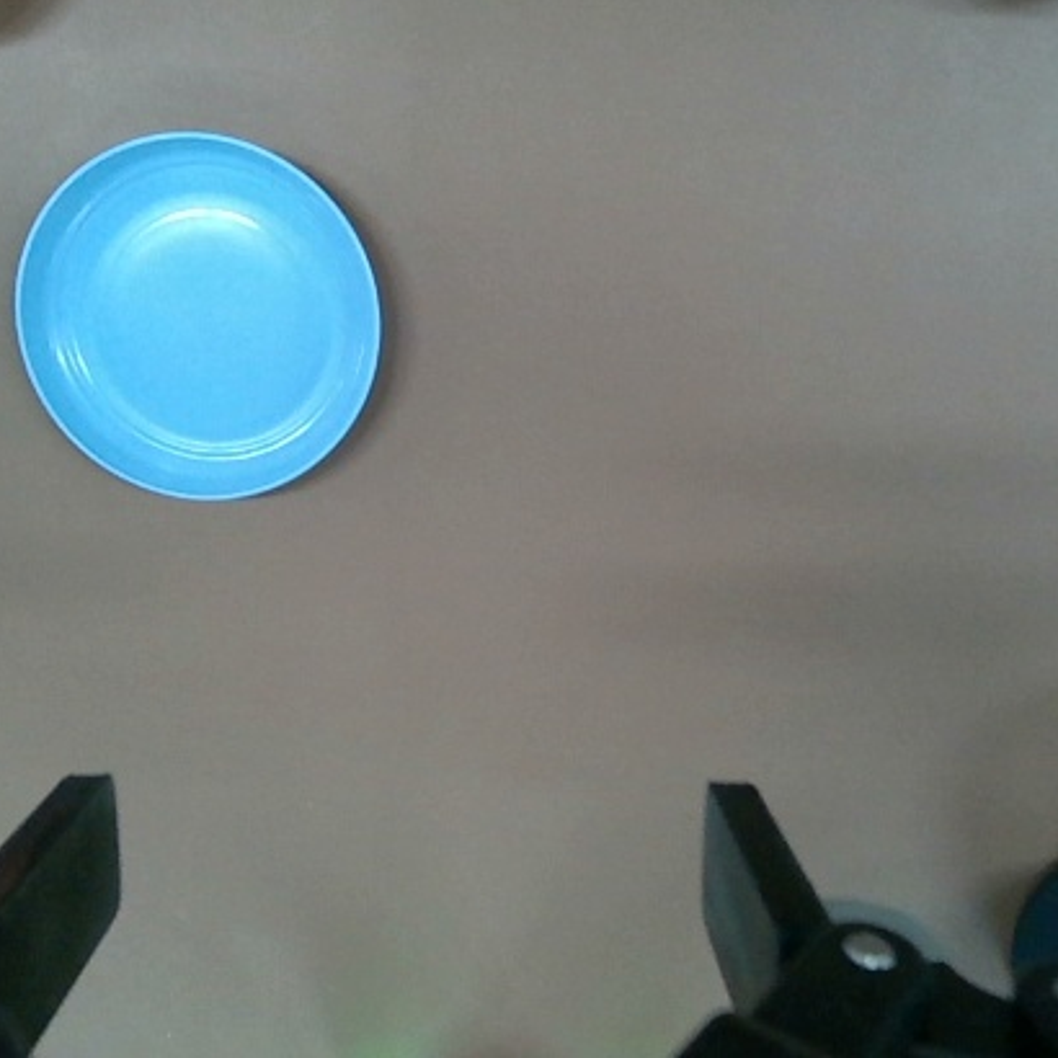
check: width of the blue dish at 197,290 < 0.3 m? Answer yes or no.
Yes

